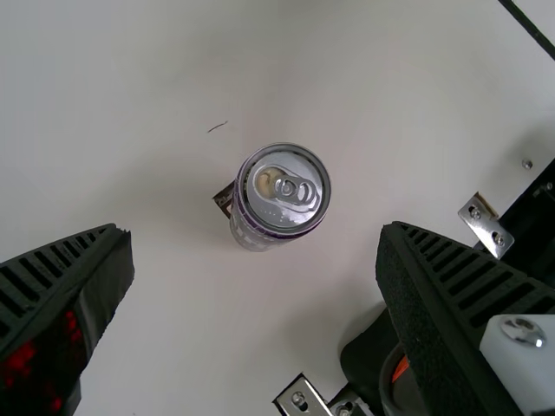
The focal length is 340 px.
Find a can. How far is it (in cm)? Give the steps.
Pixel: (282, 191)
Opposite edges: (233, 197), (329, 197)
Span in pixels = 329 − 233 = 96 px
Actual span ≈ 5.6 cm
Depth = focal length × actual span ÷ span in pixels = 340 × 5.6 ÷ 96 = 19.8 cm
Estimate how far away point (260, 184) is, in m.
0.193
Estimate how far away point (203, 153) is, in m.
0.344
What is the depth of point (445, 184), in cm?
38.3
